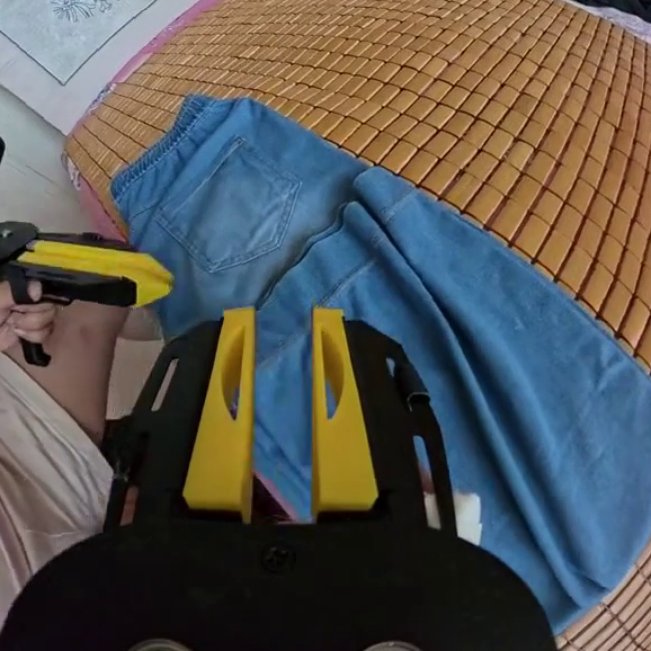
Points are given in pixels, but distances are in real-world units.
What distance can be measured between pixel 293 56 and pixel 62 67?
2.228 ft

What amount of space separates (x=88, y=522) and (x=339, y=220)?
0.41 m

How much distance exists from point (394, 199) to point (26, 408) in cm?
43.4

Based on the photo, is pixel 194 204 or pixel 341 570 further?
pixel 194 204

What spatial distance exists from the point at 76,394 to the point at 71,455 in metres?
0.08

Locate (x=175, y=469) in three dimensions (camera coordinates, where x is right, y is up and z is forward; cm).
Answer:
(-3.2, -3.2, 6.1)

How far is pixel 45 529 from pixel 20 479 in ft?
0.20

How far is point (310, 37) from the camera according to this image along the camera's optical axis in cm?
38.2

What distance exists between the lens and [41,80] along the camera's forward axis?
0.44 metres

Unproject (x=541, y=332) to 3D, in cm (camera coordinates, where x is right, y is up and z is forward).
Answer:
(16.2, -0.7, 21.0)

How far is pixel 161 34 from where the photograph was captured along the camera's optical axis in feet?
1.88

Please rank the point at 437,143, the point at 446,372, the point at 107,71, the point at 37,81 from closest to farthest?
the point at 446,372
the point at 437,143
the point at 37,81
the point at 107,71

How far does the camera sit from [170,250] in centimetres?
30.0

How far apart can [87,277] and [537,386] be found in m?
0.32

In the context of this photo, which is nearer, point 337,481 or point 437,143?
point 337,481

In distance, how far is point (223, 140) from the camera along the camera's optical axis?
1.029 feet

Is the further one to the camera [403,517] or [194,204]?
[194,204]

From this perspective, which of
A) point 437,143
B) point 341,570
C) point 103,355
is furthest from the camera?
point 103,355

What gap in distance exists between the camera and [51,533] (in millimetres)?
189

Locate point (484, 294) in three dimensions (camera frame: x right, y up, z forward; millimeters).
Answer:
(121, 22, 225)

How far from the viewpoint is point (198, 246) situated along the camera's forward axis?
292mm

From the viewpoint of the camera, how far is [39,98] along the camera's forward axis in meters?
0.47

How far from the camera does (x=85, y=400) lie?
1.027 ft
